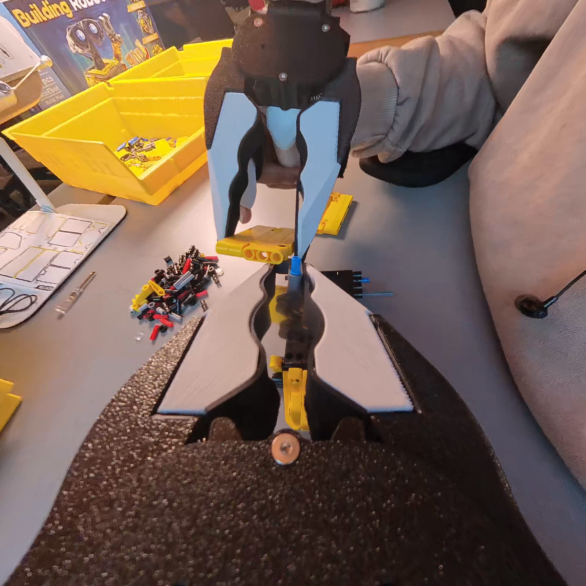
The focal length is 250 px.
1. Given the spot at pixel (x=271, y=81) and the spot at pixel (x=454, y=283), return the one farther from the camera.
spot at pixel (x=454, y=283)
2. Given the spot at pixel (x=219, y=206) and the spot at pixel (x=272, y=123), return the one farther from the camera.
spot at pixel (x=272, y=123)
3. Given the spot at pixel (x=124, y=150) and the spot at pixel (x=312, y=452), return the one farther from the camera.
spot at pixel (x=124, y=150)
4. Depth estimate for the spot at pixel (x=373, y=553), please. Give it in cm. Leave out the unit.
3.9
